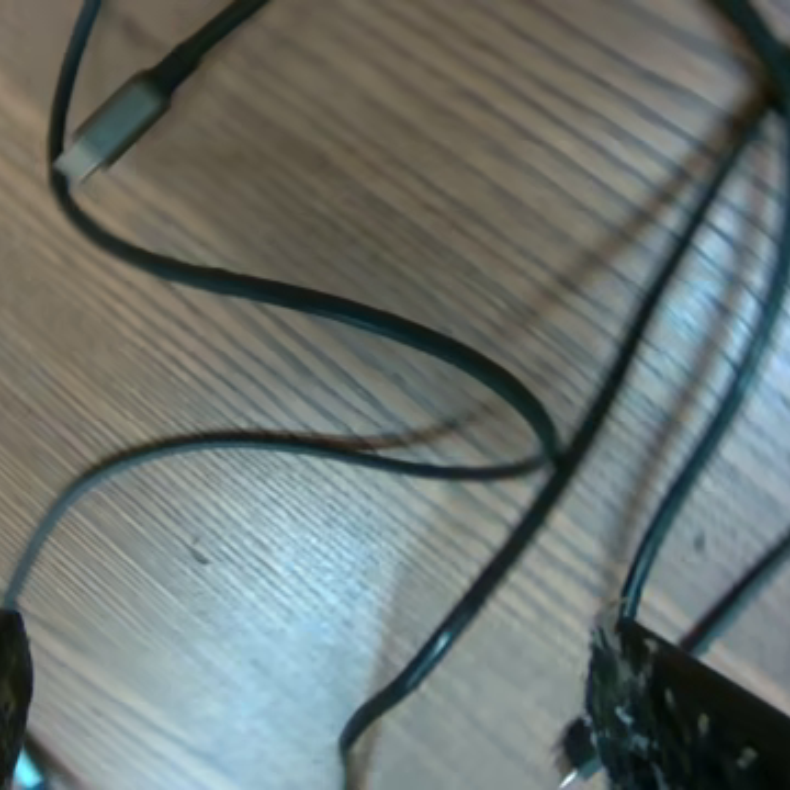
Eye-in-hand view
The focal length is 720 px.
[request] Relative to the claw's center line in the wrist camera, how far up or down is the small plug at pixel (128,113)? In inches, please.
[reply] Up by 2.2in.
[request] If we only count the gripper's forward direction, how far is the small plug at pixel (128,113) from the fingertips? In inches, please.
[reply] 5.9in.
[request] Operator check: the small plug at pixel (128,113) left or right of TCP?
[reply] Left.
